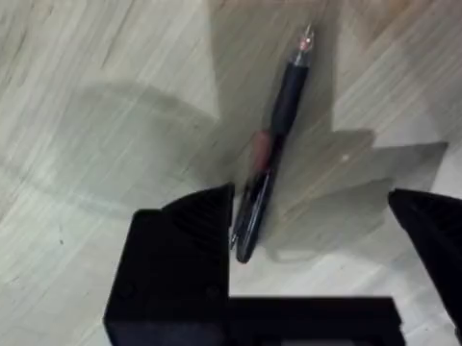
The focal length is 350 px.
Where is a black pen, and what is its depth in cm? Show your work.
Position in the image: (259, 184)
Opposite edges: (236, 258), (310, 25)
Apparent size = √((310 − 236)² + (258 − 25)²) = 244 px
True size ≈ 13.9 cm
Depth = focal length × true size / apparent size = 350 × 13.9 / 244 = 19.9 cm
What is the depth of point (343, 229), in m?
0.230
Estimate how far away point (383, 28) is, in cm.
16.4
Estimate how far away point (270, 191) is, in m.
0.198
